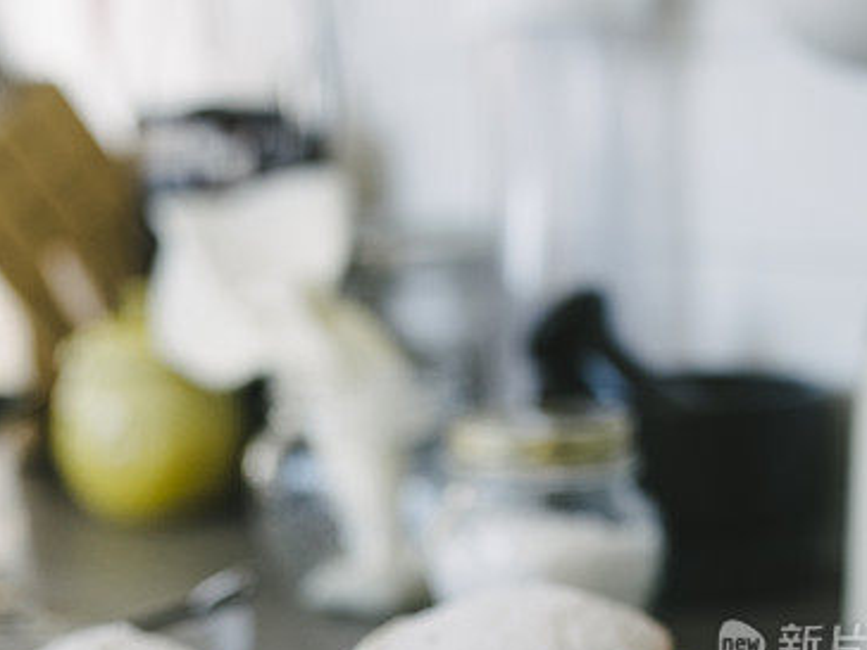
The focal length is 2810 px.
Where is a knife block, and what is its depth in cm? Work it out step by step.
Location: (44, 210)
Endpoints: (1, 96), (86, 317)
Size in pixels = sqrt((86 - 1)^2 + (317 - 96)^2) = 237 px
Physical size ≈ 11.3 cm
Depth = focal length * physical size / size in pixels = 2810 * 11.3 / 237 = 134.0 cm
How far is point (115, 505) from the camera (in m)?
1.260
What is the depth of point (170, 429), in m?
1.227
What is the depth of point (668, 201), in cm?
116.7
